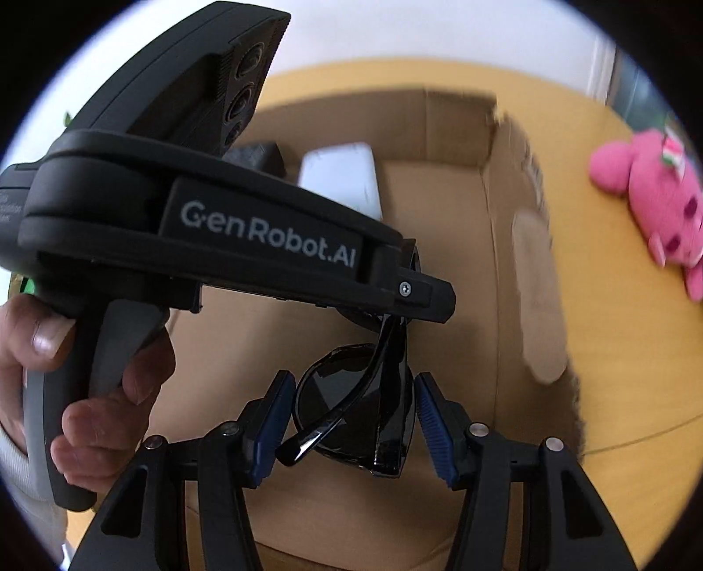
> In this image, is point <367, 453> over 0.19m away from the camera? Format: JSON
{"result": false}
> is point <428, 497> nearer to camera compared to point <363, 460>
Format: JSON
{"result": false}
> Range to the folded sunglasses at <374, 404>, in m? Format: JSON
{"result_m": 0.10}
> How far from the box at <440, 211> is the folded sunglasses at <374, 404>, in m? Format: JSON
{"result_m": 0.15}
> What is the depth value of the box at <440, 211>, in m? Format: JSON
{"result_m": 0.19}
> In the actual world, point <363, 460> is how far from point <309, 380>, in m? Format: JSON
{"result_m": 0.05}
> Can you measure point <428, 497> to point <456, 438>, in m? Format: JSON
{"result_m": 0.08}
